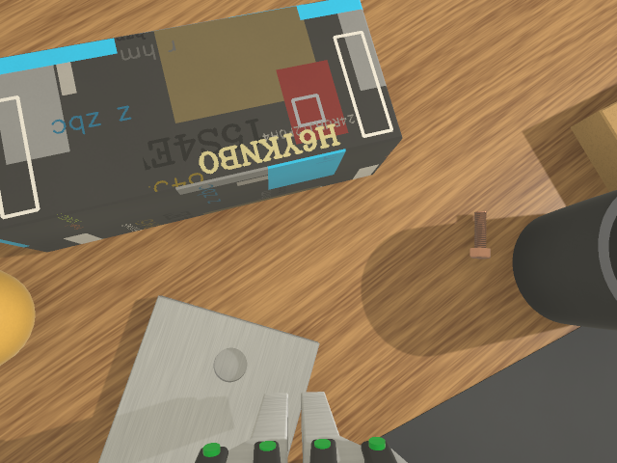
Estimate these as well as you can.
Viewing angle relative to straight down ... 11°
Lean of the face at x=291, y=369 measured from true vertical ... 90°
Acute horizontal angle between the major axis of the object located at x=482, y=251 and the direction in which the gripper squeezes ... 85°
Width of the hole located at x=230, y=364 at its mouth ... 1.5 centimetres
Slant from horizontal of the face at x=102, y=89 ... 0°
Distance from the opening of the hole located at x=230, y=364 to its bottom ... 0.3 centimetres
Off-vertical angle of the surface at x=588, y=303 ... 0°
